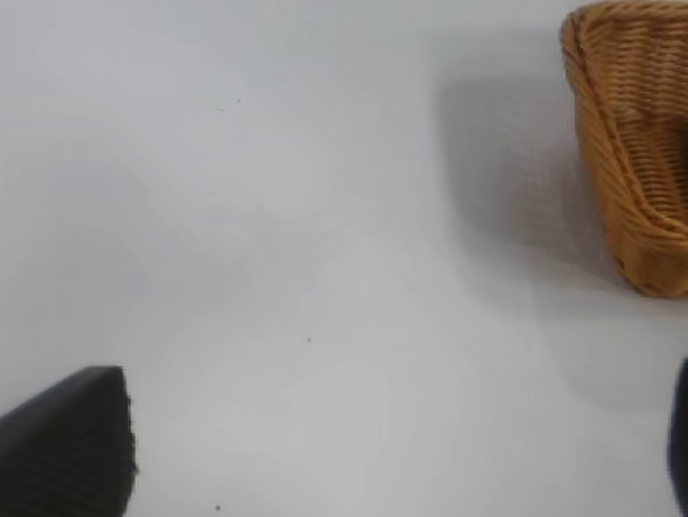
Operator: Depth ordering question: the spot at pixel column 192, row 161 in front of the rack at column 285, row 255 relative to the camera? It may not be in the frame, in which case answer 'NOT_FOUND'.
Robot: NOT_FOUND
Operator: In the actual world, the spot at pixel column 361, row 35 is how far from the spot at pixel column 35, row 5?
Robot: 23.4 cm
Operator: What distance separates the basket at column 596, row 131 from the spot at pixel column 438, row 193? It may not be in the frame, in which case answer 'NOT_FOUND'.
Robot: 11.0 cm
